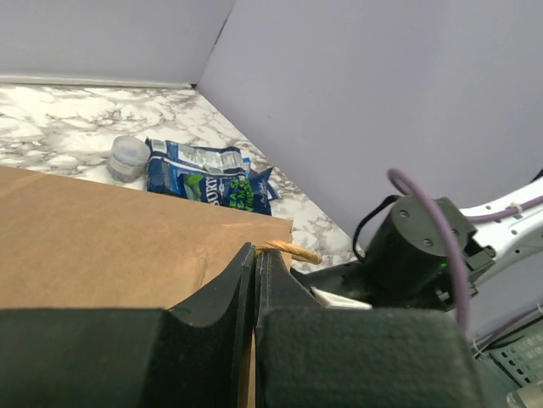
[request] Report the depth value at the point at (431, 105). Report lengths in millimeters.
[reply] 715 mm
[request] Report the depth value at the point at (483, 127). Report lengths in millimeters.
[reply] 679 mm
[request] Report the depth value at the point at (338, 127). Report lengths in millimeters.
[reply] 829 mm
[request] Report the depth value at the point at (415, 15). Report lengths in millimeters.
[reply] 685 mm
